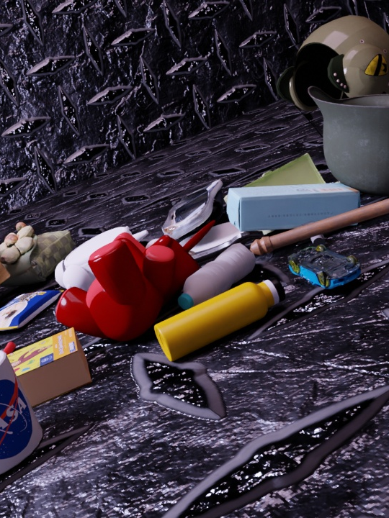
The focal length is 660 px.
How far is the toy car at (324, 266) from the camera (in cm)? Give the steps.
Opposite edges: (291, 254), (356, 278)
Actual size across the view ≈ 7.8 cm
Apparent size = sqrt((356 - 291)^2 + (278 - 254)^2) = 69 px
Depth = focal length * actual size / apparent size = 660 * 7.8 / 69 = 74.6 cm
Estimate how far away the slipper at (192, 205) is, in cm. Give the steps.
Opposite edges: (161, 228), (222, 187)
Actual size across the view ≈ 13.1 cm
Apparent size = sqrt((222 - 161)^2 + (228 - 187)^2) = 73 px
Depth = focal length * actual size / apparent size = 660 * 13.1 / 73 = 118.4 cm
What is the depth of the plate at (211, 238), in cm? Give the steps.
Opposite edges: (190, 250), (237, 228)
Actual size across the view ≈ 8.7 cm
Apparent size = sqrt((237 - 190)^2 + (250 - 228)^2) = 52 px
Depth = focal length * actual size / apparent size = 660 * 8.7 / 52 = 110.4 cm
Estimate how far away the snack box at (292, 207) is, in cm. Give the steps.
Opposite edges: (226, 210), (360, 203)
Actual size across the view ≈ 18.8 cm
Apparent size = sqrt((360 - 226)^2 + (210 - 203)^2) = 134 px
Depth = focal length * actual size / apparent size = 660 * 18.8 / 134 = 92.6 cm
